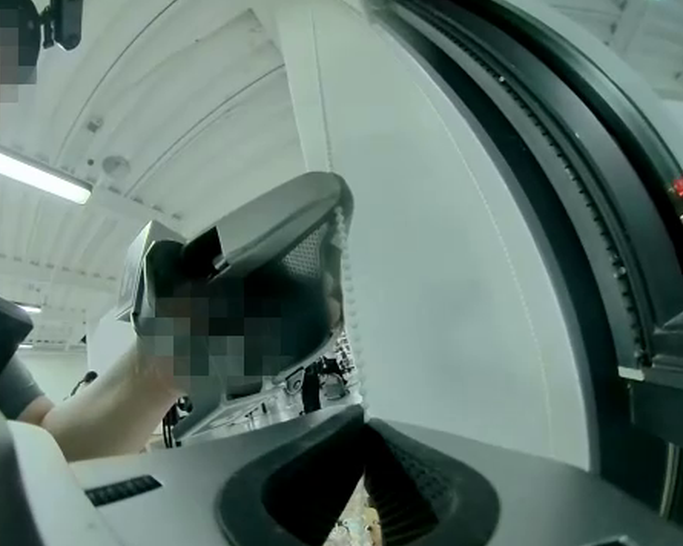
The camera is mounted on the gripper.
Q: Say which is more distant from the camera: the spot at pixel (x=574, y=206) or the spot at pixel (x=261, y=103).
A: Of the spot at pixel (x=574, y=206) and the spot at pixel (x=261, y=103), the camera is farther from the spot at pixel (x=261, y=103).
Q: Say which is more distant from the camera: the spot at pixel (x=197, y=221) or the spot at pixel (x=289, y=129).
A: Of the spot at pixel (x=197, y=221) and the spot at pixel (x=289, y=129), the camera is farther from the spot at pixel (x=197, y=221).
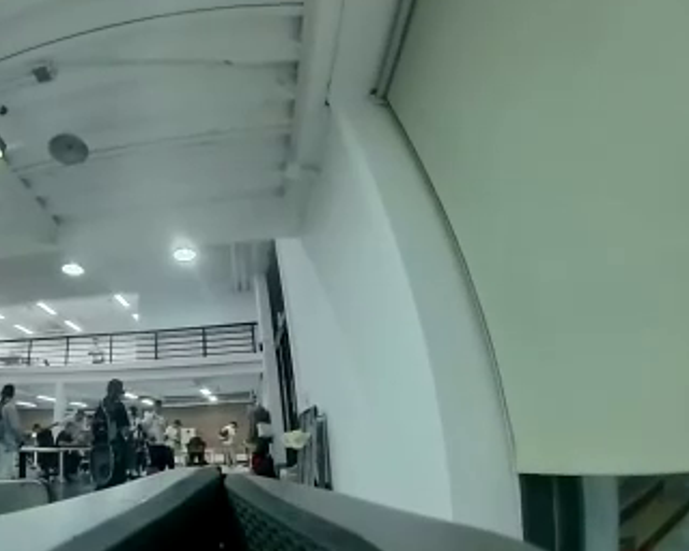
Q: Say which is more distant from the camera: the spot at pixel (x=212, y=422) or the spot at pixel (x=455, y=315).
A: Of the spot at pixel (x=212, y=422) and the spot at pixel (x=455, y=315), the camera is farther from the spot at pixel (x=212, y=422).
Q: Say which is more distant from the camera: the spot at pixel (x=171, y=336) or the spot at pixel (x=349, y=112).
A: Of the spot at pixel (x=171, y=336) and the spot at pixel (x=349, y=112), the camera is farther from the spot at pixel (x=171, y=336).
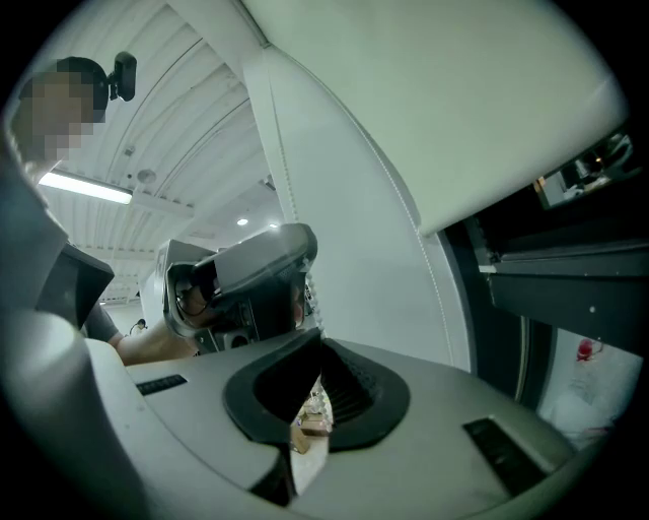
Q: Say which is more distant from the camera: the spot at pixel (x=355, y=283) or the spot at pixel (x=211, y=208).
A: Of the spot at pixel (x=355, y=283) and the spot at pixel (x=211, y=208), the camera is farther from the spot at pixel (x=211, y=208).
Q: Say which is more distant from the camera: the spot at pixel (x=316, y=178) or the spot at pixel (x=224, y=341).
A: Of the spot at pixel (x=316, y=178) and the spot at pixel (x=224, y=341), the camera is farther from the spot at pixel (x=316, y=178).
